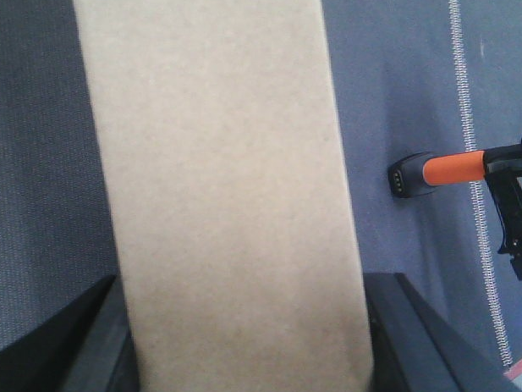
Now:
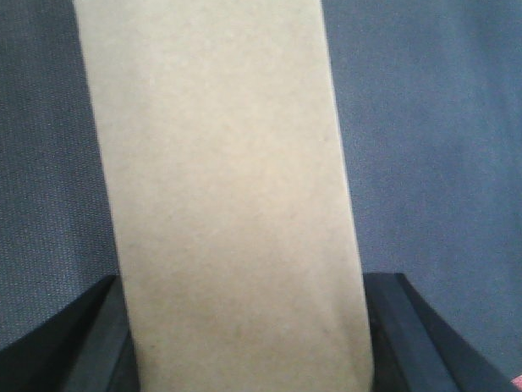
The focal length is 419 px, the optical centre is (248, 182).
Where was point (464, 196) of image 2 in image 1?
[390, 244]
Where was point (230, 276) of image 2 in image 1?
moved
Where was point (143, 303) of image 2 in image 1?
moved
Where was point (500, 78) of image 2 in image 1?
[423, 136]
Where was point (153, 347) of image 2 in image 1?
moved
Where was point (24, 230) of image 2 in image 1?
out of view
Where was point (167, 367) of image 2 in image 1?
moved
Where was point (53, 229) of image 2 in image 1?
out of view
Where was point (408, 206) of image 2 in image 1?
hidden
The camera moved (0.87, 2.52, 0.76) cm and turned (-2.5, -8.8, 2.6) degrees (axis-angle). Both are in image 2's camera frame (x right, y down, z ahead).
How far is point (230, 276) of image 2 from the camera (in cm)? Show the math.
In image 1: it moved, so can't triangulate
Depth ≈ 7.9 cm
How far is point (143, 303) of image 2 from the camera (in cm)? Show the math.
In image 1: it moved, so can't triangulate
Depth ≈ 8.1 cm
